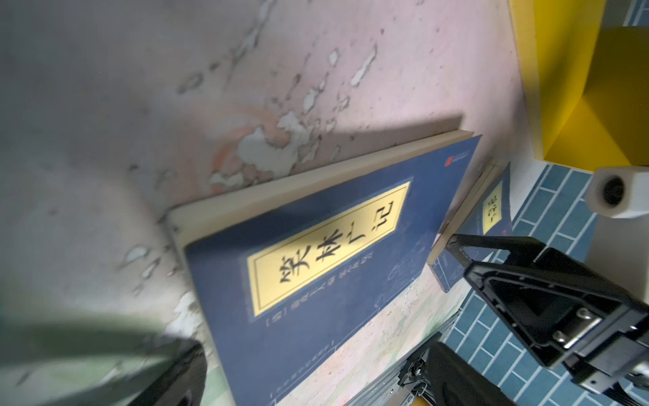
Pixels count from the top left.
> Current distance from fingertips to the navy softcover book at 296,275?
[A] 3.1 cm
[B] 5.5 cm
[A] 3.1 cm
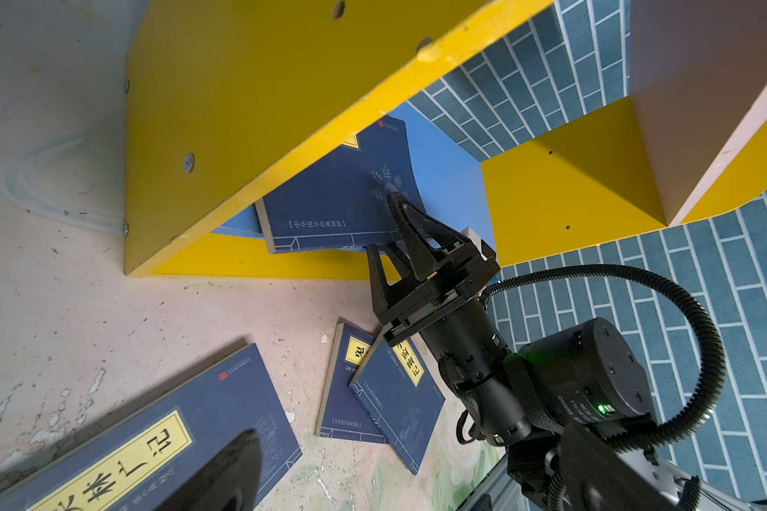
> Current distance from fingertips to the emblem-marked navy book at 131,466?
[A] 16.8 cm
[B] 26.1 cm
[B] 26.1 cm
